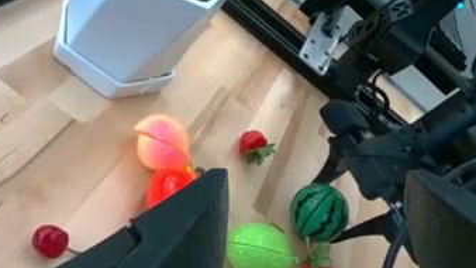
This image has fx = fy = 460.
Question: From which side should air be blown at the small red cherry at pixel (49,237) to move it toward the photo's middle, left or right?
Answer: left

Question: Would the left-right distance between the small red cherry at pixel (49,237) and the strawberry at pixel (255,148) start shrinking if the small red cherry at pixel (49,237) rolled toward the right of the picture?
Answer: yes

